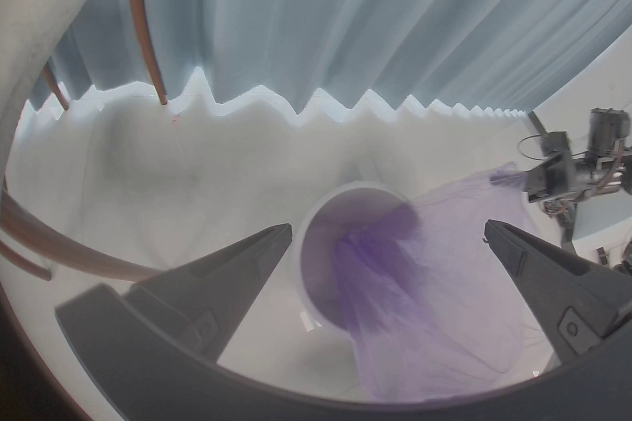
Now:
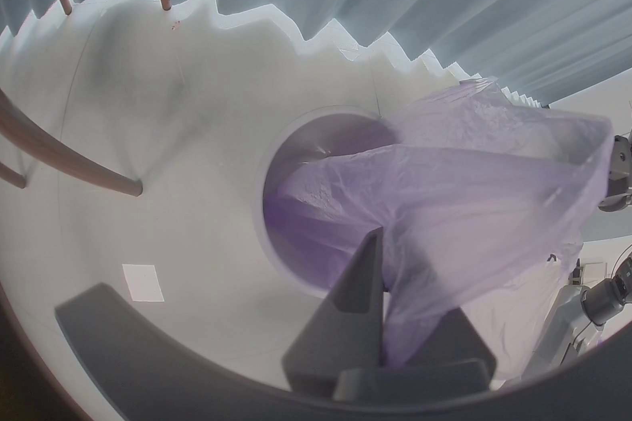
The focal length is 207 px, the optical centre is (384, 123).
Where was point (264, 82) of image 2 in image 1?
[268, 161]
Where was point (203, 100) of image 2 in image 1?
[217, 187]
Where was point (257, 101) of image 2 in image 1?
[266, 180]
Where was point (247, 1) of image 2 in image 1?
[238, 88]
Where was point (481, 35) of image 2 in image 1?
[454, 71]
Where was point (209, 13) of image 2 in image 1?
[205, 102]
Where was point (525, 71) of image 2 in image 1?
[503, 89]
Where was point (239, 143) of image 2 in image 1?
[258, 222]
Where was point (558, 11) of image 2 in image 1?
[519, 31]
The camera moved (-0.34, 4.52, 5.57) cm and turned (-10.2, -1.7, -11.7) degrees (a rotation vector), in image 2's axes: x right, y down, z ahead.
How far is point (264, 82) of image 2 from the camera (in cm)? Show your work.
Match in image 1: (268, 161)
Lens distortion: too large to triangulate
Estimated depth ≈ 43.2 cm
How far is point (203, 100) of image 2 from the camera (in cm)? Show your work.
Match in image 1: (217, 187)
Lens distortion: too large to triangulate
Estimated depth ≈ 34.1 cm
